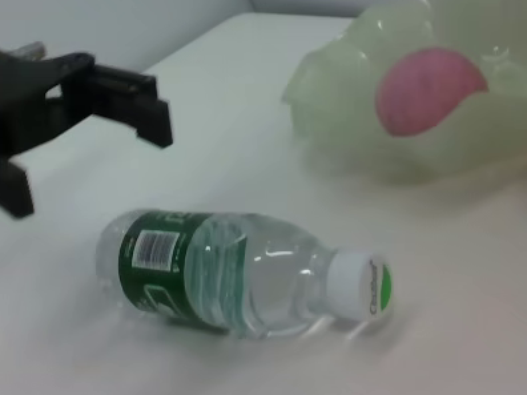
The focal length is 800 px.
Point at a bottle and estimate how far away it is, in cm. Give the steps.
Location: (240, 275)
Opposite edges: (241, 336), (246, 213)
Size in pixels = √((246 - 241)² + (336 - 213)²) = 123 px
True size ≈ 6.3 cm
Distance from the camera = focal length × true size / size in pixels = 800 × 6.3 / 123 = 41.0 cm
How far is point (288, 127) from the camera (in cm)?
64.0
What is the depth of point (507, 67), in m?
0.557
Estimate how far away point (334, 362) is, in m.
0.384
